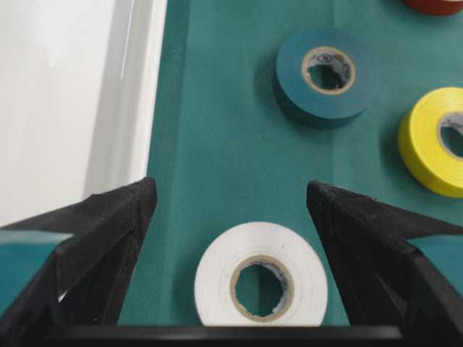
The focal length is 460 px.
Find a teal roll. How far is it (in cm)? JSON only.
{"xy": [320, 106], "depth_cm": 30.2}
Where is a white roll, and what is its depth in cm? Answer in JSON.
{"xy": [268, 245], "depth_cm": 26.7}
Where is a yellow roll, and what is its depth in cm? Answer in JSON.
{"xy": [432, 164], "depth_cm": 29.5}
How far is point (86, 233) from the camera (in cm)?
10.9
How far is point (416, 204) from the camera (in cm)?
30.6
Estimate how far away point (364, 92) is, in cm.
30.9
